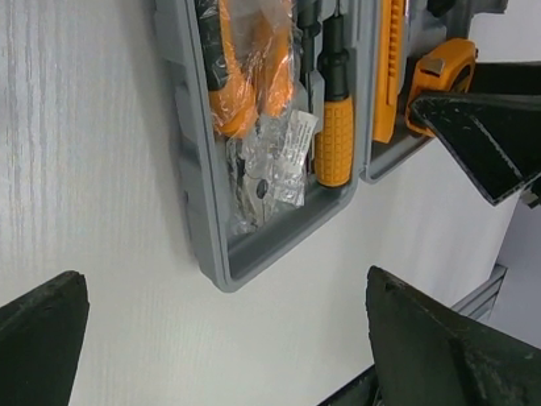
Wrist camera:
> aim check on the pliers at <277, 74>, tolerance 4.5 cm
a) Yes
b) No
a) Yes
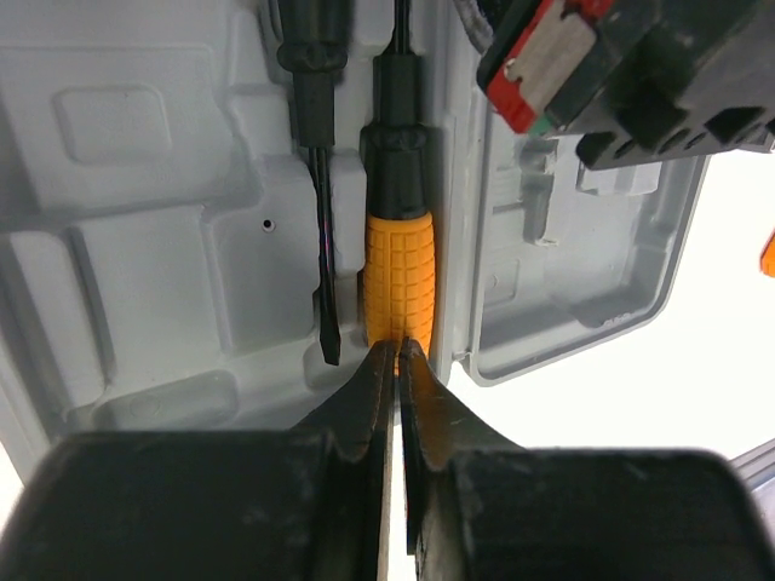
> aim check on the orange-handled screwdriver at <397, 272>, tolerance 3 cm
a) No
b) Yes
b) Yes
